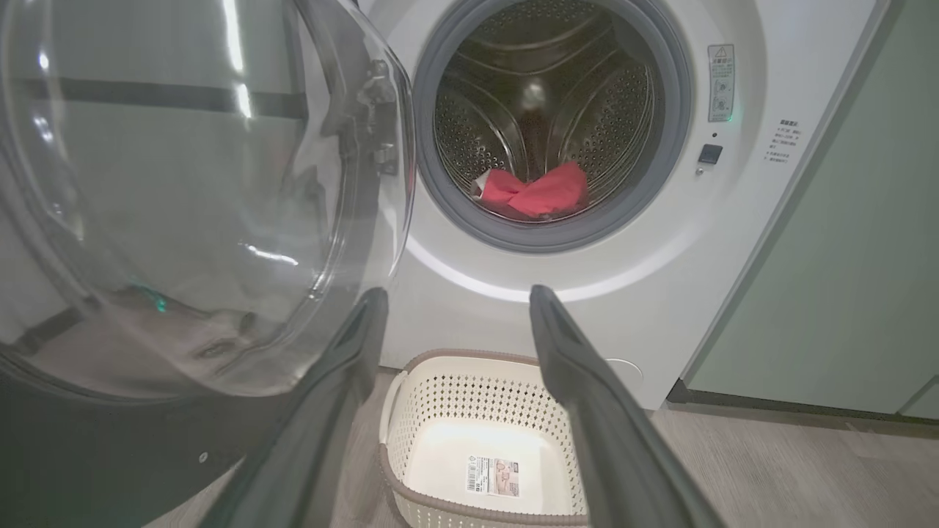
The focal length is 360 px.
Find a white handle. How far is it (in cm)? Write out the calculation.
Position in the image: (399, 378)
Edges: (379, 440), (400, 372)
Apparent span = sqrt((400 - 379)^2 + (440 - 372)^2) = 71 px
Real span ≈ 10.0 cm
Distance = focal length * real span / apparent span = 360 * 10.0 / 71 = 50.7 cm
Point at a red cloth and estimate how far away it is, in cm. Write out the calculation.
Position in the image: (552, 196)
Edges: (479, 196), (587, 186)
Apparent span = sqrt((587 - 479)^2 + (196 - 186)^2) = 108 px
Real span ≈ 17.4 cm
Distance = focal length * real span / apparent span = 360 * 17.4 / 108 = 58.0 cm
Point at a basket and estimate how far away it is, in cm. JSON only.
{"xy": [477, 457], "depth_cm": 61.2}
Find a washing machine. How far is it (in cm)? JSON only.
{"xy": [673, 92], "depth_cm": 41.9}
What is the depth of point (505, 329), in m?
0.625
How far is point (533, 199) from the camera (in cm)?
59.0
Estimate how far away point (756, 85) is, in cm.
39.4
